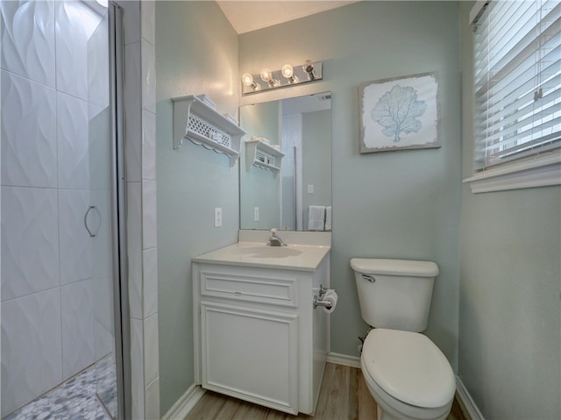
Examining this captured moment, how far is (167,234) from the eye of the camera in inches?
42.3

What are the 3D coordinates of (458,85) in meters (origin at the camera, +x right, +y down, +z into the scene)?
(1.05, -0.74, 1.33)

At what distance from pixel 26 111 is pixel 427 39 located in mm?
2284

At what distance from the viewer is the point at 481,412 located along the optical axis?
1.06m

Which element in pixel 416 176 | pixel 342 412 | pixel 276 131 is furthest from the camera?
pixel 276 131

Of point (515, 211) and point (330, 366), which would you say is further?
point (330, 366)

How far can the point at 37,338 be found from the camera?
1213 millimetres

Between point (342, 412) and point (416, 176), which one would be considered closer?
point (342, 412)

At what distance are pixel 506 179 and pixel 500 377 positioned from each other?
0.82 m

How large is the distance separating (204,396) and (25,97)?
72.8 inches

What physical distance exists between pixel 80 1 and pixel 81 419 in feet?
7.22

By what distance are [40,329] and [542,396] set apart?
221 centimetres

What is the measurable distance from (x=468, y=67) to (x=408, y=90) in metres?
0.29

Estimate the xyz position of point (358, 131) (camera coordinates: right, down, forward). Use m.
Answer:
(0.53, -0.52, 1.50)

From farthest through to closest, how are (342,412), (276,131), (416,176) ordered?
(276,131) > (416,176) > (342,412)

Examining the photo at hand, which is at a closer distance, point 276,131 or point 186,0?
point 186,0

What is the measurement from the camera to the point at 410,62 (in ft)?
4.63

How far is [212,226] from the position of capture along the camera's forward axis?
144 centimetres

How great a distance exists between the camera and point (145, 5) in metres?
0.93

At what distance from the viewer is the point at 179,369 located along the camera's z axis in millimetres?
1146

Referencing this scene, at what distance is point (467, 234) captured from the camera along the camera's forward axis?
49.0 inches

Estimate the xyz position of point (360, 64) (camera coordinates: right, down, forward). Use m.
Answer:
(0.54, -0.97, 1.50)

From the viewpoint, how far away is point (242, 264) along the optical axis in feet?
3.68
